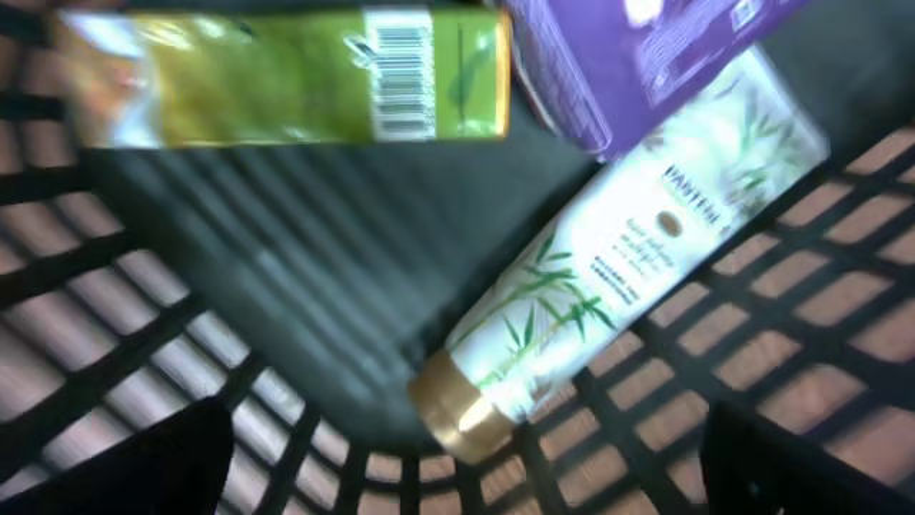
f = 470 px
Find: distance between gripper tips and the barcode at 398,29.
Roughly 12.0 cm.
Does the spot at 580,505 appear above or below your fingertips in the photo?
Below.
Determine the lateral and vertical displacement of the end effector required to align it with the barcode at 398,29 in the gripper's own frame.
1.9 cm to the left; 7.3 cm up.
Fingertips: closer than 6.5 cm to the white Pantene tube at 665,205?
No.
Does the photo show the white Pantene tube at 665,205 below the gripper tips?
No.
